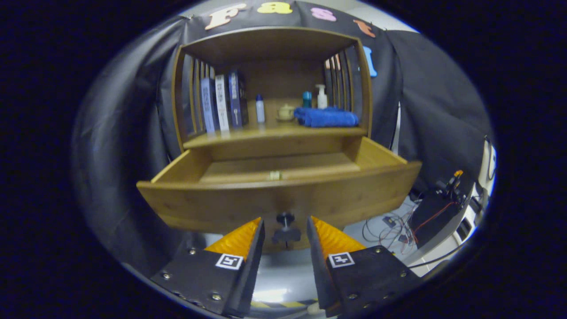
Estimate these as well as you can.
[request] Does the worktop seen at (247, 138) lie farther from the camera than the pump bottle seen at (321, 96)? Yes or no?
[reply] No
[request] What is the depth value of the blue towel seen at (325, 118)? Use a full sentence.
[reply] In this image, the depth of the blue towel seen at (325, 118) is roughly 38.2 centimeters.
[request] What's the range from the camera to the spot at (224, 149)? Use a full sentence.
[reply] Seen from the camera, the spot at (224, 149) lies at a depth of 48.8 centimeters.
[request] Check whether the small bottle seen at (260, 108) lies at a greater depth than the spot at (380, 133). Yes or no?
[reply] No
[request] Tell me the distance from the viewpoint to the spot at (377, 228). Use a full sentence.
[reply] The camera sees the spot at (377, 228) at a depth of 76.4 centimeters.
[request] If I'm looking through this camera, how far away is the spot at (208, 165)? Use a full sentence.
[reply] From the lens, the spot at (208, 165) is about 46.3 centimeters away.
